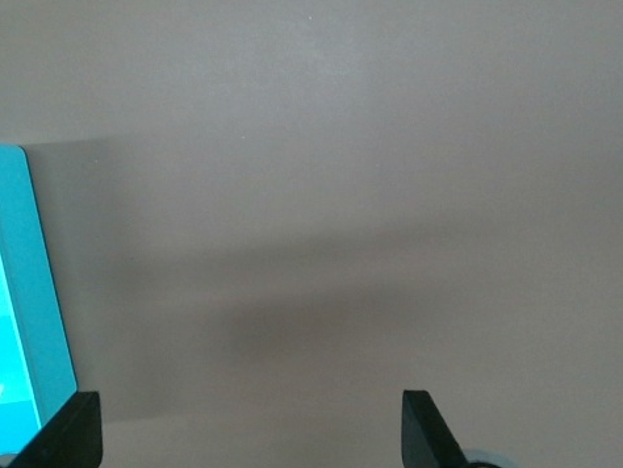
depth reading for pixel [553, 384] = 61.7 centimeters.
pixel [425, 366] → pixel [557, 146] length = 28.7 centimeters.
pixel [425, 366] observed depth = 60.9 centimeters.
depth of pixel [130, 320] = 58.9 centimeters.
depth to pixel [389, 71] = 53.8 centimeters.
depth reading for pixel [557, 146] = 55.9 centimeters.
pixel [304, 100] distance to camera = 54.2 centimeters.
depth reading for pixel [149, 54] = 52.8 centimeters.
